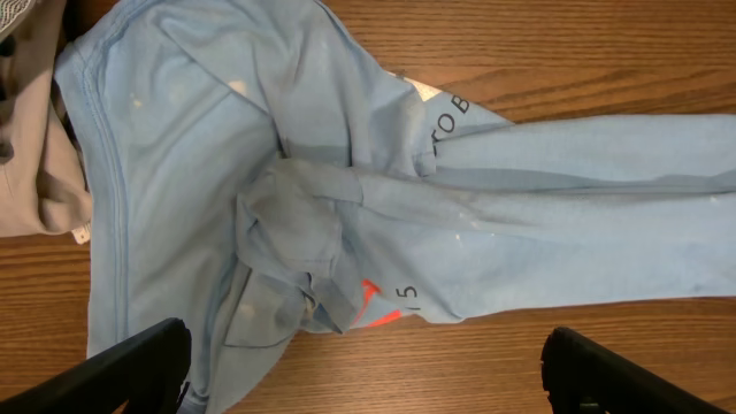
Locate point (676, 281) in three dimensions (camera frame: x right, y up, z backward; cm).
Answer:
(26.3, -6.3, -31.6)

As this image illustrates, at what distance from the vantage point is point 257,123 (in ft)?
0.886

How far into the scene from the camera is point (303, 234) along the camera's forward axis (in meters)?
0.256

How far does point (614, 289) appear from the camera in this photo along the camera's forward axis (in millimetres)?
308

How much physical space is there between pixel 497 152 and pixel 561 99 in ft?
0.225

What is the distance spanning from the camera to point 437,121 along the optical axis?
0.281 m

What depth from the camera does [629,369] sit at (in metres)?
0.069

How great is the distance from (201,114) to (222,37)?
0.179 ft

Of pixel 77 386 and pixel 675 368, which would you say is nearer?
pixel 77 386

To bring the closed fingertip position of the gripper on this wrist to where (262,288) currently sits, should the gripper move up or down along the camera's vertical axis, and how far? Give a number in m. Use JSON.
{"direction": "down", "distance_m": 0.025}

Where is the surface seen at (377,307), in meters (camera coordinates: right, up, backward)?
(0.007, -0.078, -0.294)

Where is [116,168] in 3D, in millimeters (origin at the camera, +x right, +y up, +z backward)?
(-174, 27, -255)

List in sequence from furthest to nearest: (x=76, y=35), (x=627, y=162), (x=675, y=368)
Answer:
(x=675, y=368) > (x=627, y=162) > (x=76, y=35)

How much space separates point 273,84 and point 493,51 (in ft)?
0.546

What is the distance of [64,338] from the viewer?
271 mm

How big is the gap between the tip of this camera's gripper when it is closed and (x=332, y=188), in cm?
17.7

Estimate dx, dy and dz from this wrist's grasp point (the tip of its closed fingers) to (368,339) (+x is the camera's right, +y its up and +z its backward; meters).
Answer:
(0.000, -0.071, -0.201)

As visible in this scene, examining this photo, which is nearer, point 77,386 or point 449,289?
point 77,386

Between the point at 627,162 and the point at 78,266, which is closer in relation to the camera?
the point at 78,266

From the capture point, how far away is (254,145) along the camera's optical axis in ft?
0.890

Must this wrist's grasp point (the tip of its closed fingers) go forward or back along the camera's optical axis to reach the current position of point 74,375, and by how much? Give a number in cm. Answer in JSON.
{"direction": "back", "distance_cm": 3.2}

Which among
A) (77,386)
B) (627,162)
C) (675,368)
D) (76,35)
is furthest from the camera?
(675,368)

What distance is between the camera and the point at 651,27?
29.3 cm

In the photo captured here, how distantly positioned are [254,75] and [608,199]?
286 millimetres

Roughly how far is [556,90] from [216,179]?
0.877ft

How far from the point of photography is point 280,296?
27.3 cm

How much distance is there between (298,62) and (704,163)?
0.340 metres
